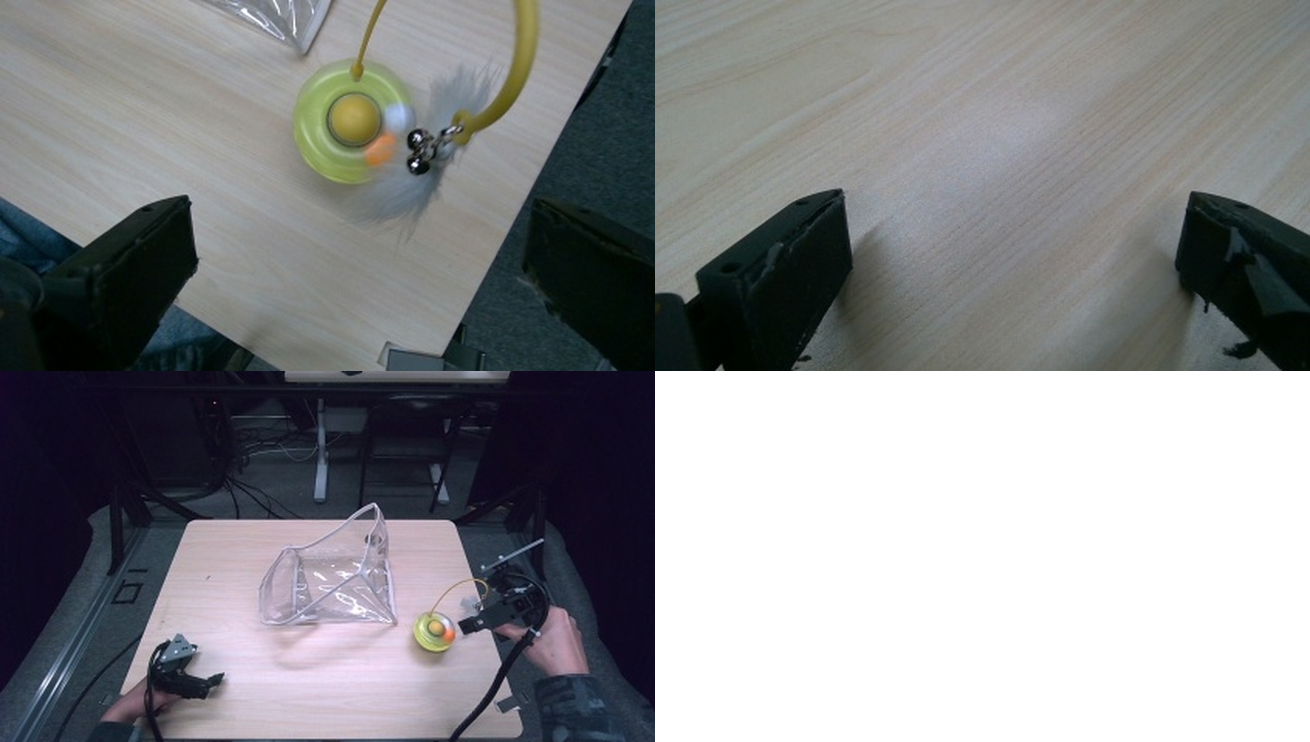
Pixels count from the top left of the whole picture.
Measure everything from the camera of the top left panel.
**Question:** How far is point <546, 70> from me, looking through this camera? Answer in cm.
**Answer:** 27.1

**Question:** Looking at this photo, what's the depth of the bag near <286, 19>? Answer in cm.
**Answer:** 29.4

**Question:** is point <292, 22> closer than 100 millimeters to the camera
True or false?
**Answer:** False.

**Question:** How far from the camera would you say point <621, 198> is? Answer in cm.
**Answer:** 87.2

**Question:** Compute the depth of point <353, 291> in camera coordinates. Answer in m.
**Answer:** 0.277

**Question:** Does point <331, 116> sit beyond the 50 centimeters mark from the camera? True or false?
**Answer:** False.

